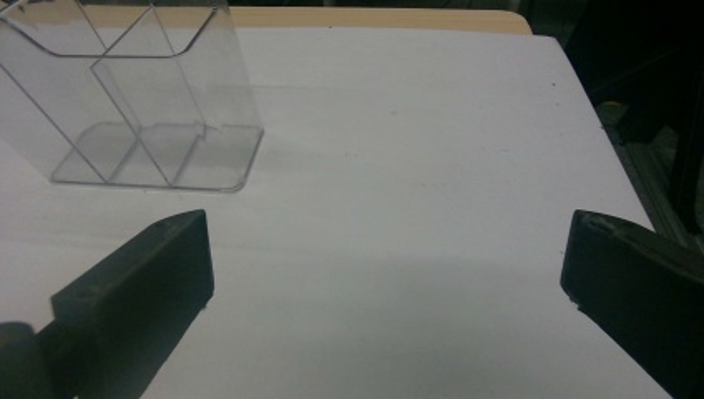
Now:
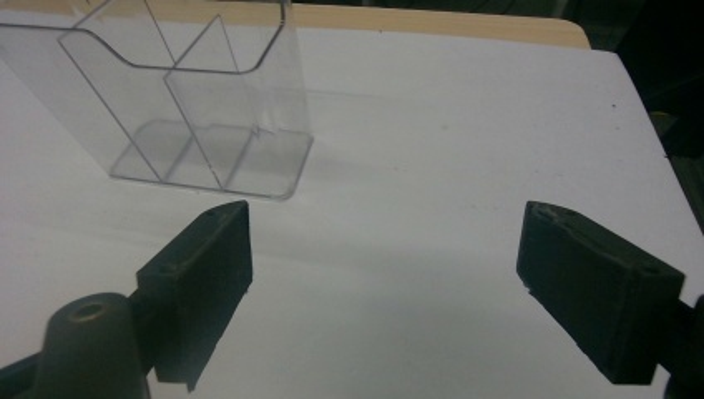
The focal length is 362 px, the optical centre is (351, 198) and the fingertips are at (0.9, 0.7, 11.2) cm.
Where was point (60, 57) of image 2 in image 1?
out of view
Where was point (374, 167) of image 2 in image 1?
[325, 154]
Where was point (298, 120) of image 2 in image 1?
[245, 114]
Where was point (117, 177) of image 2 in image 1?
[58, 181]
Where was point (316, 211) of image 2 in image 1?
[267, 201]
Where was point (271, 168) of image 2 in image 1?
[220, 163]
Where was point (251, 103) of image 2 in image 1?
[194, 100]
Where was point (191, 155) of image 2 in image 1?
[137, 156]
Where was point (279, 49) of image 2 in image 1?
[213, 34]
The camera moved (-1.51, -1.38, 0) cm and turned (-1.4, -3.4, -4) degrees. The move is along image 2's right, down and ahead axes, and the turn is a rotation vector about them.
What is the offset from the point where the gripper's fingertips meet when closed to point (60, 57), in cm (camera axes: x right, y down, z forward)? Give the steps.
Same point in image 1: out of view, so can't triangulate
Estimated depth ~ 16.7 cm
Right of the camera ~ -13.6 cm
Down from the camera ~ -6.6 cm
From the fingertips = (right, down, depth) - fingertips = (-13.6, -6.6, 16.7) - (0.9, 0.7, 11.2) = (-14.5, -7.3, 5.5) cm
Between the fingers? no
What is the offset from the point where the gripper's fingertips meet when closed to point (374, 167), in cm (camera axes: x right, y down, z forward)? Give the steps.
Same point in image 1: (325, 154)
Lens distortion: small
Corrected for the turn = (325, 154) rotated by (1.4, 3.4, 4) degrees = (350, 144)
Parallax in x = 350 - 374 = -24 px
Pixels from centre = 350 - 351 = -1 px
Depth = (focal length * move right - pixels from centre * move ahead) / parallax = (362 * (-1.51) - (-1) * 0) / (-24) = (-546.62 - 0) / (-24) = -546.62 / (-24) = 22.8 cm
Right of the camera = (x - centre x) * depth / focal length = (374 - 351) * 22.8 / 362 = 1.4 cm
Down from the camera = (y - centre y) * depth / focal length = (167 - 198) * 22.8 / 362 = -2.0 cm
From the fingertips = (right, down, depth) - fingertips = (1.4, -2.0, 22.8) - (0.9, 0.7, 11.2) = (0.5, -2.7, 11.6) cm
Between the fingers? no
